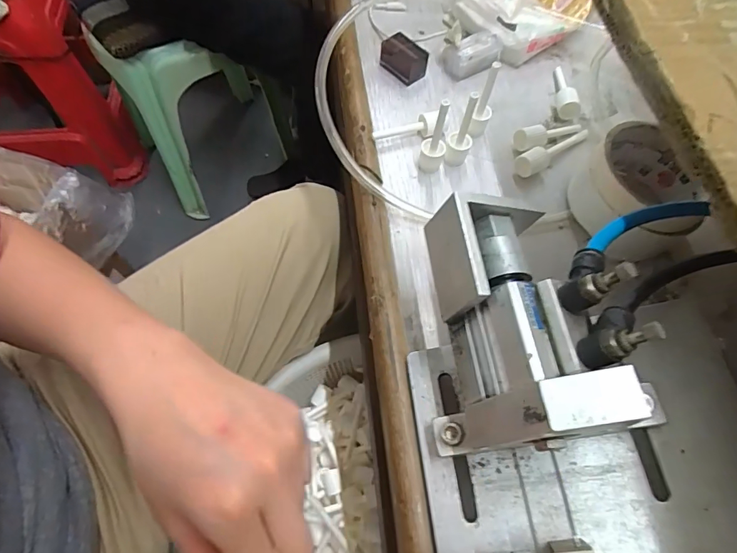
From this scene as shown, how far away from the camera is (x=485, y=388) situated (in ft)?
0.70

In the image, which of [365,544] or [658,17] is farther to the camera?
[365,544]

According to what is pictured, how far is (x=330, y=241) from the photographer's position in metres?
0.40

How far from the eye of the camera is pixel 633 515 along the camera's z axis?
0.21 metres

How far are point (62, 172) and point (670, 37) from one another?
0.75 metres

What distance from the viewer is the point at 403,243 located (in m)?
0.33

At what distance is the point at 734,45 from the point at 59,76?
3.860ft

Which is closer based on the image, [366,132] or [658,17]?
[658,17]

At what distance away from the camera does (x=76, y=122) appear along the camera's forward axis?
41.37 inches

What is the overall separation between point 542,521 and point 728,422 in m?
0.10

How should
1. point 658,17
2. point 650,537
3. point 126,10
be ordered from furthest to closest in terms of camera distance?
point 126,10 → point 658,17 → point 650,537

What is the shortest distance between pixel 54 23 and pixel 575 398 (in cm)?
121.9

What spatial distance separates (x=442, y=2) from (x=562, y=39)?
0.12 meters

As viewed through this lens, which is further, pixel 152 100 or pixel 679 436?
pixel 152 100

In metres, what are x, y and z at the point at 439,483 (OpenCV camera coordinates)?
(0.038, 0.112, 0.239)

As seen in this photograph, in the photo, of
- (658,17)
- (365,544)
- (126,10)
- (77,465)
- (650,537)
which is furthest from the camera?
(126,10)

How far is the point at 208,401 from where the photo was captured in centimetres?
21.0

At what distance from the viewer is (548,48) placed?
1.396ft

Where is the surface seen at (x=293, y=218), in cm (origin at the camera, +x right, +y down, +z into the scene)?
(-6.7, -5.2, 39.8)

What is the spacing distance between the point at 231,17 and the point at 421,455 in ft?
2.51

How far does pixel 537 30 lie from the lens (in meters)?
0.39

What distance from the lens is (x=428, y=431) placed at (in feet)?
0.83

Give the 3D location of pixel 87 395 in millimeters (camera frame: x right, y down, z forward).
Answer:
(-227, 96, 359)
